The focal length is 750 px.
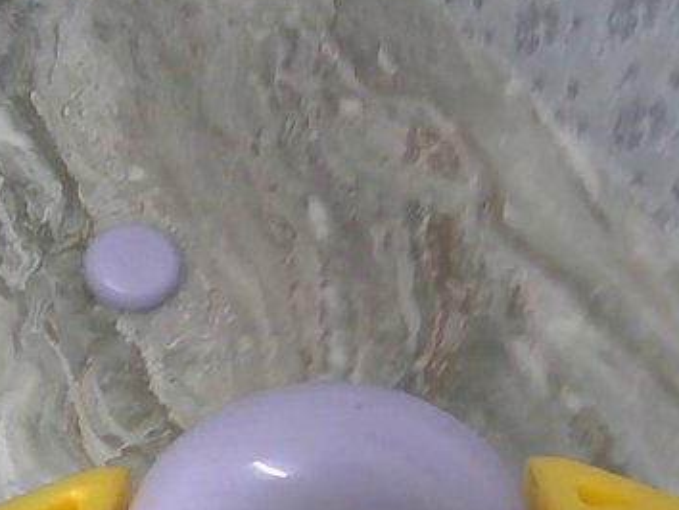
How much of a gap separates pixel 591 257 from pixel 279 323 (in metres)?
0.243

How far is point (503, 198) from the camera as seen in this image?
1.769 ft

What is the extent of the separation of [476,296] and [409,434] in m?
0.407

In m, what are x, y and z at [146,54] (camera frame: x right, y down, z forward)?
(-0.133, -0.138, 0.506)

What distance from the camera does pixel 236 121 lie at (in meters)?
0.496

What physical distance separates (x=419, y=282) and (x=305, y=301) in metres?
0.078

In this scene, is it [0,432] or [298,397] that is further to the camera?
[0,432]

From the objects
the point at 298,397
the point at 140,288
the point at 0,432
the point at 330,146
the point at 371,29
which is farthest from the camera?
the point at 371,29

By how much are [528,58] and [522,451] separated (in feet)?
1.169

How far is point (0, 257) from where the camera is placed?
0.385 m

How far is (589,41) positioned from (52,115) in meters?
0.410

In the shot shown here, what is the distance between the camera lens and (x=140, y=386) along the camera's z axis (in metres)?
0.372

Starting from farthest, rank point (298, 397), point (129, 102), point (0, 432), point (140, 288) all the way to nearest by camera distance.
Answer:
point (129, 102)
point (140, 288)
point (0, 432)
point (298, 397)

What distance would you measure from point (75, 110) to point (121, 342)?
16.4 centimetres

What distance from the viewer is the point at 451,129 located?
1.855ft

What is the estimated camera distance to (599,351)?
485mm

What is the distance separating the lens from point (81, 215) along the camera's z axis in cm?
41.6

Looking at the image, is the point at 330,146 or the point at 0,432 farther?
the point at 330,146

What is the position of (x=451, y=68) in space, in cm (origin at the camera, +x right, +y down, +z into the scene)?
(9.2, -15.4, 61.2)

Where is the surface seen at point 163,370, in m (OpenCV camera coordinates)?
(-0.089, 0.059, 0.380)

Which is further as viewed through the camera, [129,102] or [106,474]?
[129,102]

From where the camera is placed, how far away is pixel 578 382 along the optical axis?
465 millimetres

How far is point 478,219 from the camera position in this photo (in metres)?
0.518
